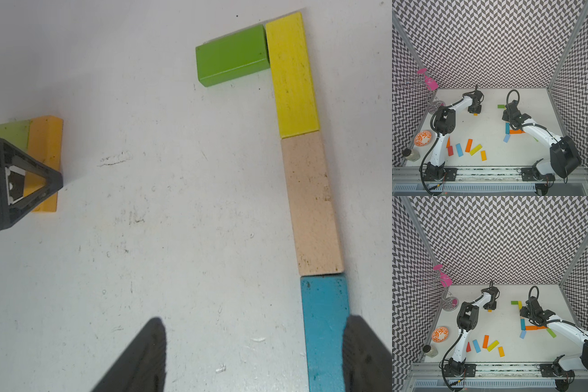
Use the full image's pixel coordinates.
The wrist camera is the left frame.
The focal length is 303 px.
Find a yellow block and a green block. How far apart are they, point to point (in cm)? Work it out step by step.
Yellow block: at (292, 74), depth ≈ 22.4 cm
Green block: at (231, 54), depth ≈ 24.0 cm
Difference in the image plane ≈ 4.8 cm
Depth difference = 24.0 − 22.4 = 1.6 cm
Straight-line distance = √(difference in the image plane² + depth difference²) = √(4.8² + 1.6²) = 5.1 cm
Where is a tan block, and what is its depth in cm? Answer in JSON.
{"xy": [311, 203], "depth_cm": 20.1}
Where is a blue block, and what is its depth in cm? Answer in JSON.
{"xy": [326, 330], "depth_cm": 18.5}
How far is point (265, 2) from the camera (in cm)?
25.4
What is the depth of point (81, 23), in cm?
32.9
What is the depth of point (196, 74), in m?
0.266
